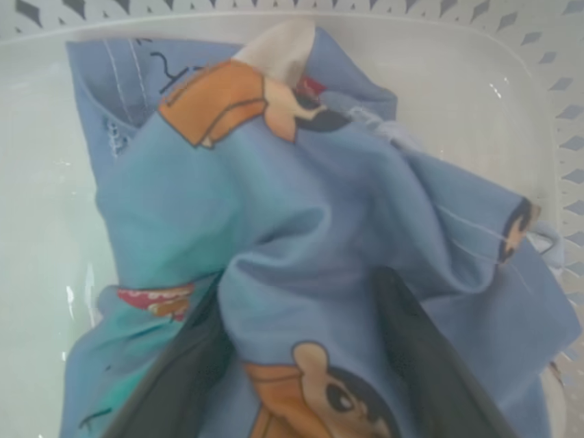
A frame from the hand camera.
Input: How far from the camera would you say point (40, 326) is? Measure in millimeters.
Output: 116 millimeters
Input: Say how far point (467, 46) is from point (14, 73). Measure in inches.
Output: 5.5 inches
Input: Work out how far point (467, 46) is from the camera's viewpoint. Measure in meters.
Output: 0.105 meters
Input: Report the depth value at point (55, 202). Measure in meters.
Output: 0.111 meters
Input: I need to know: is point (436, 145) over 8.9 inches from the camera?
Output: no
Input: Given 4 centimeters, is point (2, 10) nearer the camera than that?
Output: no
